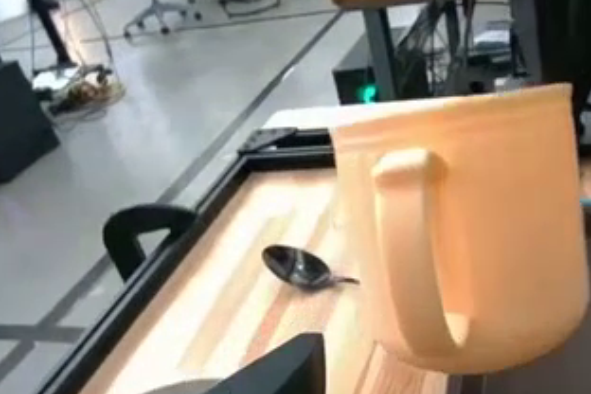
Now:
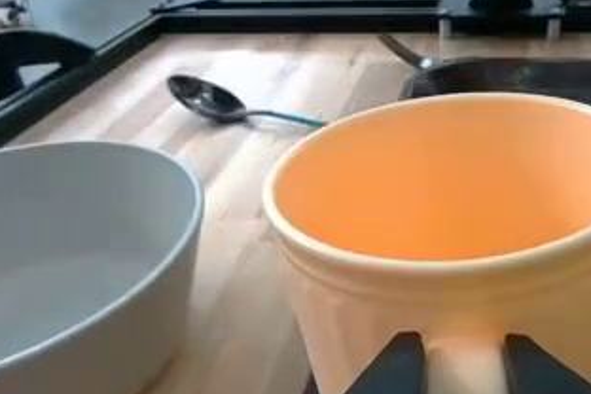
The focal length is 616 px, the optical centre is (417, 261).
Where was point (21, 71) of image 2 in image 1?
[140, 238]
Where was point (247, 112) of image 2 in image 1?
[333, 278]
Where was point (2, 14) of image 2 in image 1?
[92, 78]
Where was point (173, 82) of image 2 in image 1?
[269, 253]
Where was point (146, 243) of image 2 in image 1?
out of view
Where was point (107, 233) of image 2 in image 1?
out of view
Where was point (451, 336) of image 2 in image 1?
out of view
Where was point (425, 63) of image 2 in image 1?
hidden
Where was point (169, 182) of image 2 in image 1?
out of view
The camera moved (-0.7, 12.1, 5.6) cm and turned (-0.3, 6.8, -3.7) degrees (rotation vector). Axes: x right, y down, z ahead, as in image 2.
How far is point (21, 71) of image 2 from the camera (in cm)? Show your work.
In image 1: (140, 238)
Lens distortion: small
With the camera's turn undone = (140, 238) rotated by (0.3, -6.8, 3.7) degrees = (49, 212)
Disparity in y = 212 − 71 = 141 px
Pixels from centre = 212 − 261 = -49 px
Depth = (focal length × move down − pixels from centre × move ahead) ÷ disparity = (616 × 12.1 − (-49) × 5.6) ÷ 141 = (7453.6 − (-274.4)) ÷ 141 = 7728 ÷ 141 = 54.8 cm
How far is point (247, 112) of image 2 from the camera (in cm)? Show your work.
In image 1: (333, 278)
Lens distortion: small
With the camera's turn undone = (333, 278) rotated by (0.3, -6.8, 3.7) degrees = (256, 267)
Disparity in y = 267 − 112 = 155 px
Pixels from centre = 267 − 261 = 6 px
Depth = (focal length × move down − pixels from centre × move ahead) ÷ disparity = (616 × 12.1 − 6 × 5.6) ÷ 155 = (7453.6 − 33.6) ÷ 155 = 7420 ÷ 155 = 47.9 cm
